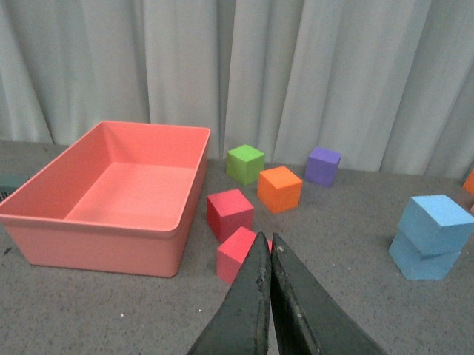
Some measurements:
Question: How wide do my fingers need to spread to hold the purple cube? Use inches.
Answer: 2.5 inches wide.

